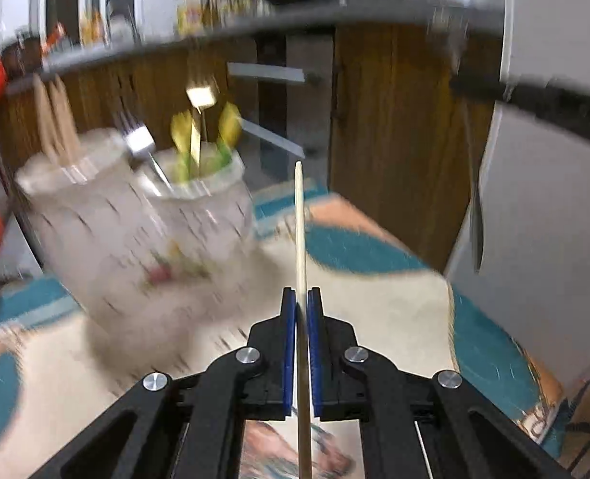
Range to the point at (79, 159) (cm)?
Roughly 17.4 cm.
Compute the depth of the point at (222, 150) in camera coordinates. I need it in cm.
Approximately 23.1 cm.
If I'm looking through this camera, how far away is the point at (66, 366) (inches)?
Estimated at 6.4 in.
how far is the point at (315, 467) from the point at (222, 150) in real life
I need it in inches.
I'd say 9.3 in.
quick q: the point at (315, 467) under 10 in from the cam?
Yep.
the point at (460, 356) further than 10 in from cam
Nope.
